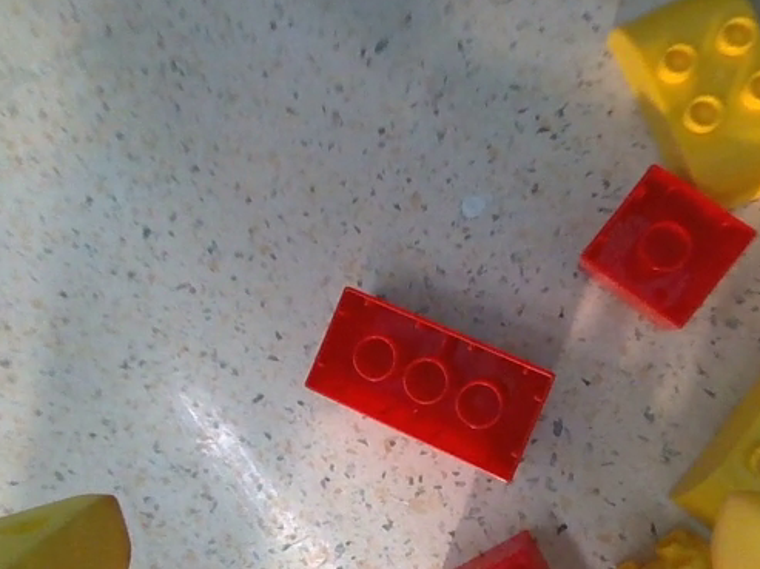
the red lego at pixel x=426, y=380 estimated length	6.3 centimeters.
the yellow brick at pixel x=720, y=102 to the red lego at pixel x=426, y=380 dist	10.7 centimeters.
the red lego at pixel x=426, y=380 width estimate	3.1 centimeters.
